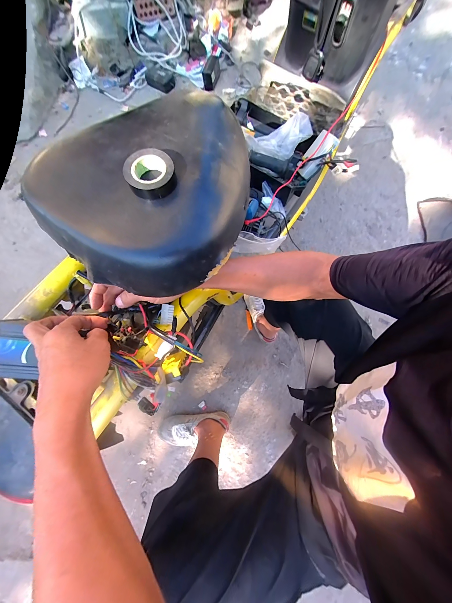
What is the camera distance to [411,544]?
6.57 inches

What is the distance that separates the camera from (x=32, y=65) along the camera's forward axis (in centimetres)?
110.8

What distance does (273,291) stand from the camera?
381 millimetres

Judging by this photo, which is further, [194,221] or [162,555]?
[162,555]

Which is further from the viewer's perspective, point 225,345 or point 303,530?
point 225,345

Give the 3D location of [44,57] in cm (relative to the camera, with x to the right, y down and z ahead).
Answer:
(-97.6, -131.0, 113.3)

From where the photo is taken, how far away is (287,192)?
59.5 cm

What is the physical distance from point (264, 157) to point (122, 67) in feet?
4.336

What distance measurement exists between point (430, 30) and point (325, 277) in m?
2.187

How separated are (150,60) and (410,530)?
6.052 ft

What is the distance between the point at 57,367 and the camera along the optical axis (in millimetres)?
220

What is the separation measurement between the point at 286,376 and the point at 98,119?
5.579 feet

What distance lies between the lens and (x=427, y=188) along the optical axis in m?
1.041

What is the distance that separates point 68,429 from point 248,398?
72.7 centimetres

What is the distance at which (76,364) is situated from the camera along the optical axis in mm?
226

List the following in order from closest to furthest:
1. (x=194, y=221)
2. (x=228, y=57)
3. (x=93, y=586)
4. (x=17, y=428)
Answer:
1. (x=93, y=586)
2. (x=194, y=221)
3. (x=17, y=428)
4. (x=228, y=57)

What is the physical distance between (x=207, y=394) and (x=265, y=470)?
332 millimetres

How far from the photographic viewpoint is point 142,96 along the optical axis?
3.961 feet

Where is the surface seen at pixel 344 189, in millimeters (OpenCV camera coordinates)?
(609, -578, 1087)

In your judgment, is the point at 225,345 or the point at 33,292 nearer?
the point at 33,292

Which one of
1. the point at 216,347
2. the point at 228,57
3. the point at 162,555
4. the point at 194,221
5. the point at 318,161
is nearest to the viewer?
the point at 194,221

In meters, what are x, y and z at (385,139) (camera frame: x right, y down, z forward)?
(0.866, -0.877, 1.145)

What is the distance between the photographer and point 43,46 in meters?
1.118
